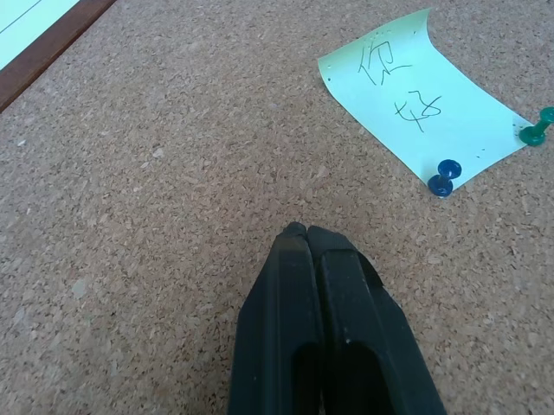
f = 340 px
the point at (436, 367) z-depth (centimetres): 9
camera depth of the point at (64, 143) (centimetres): 14
distance from camera to the point at (126, 57) (centimetres): 16
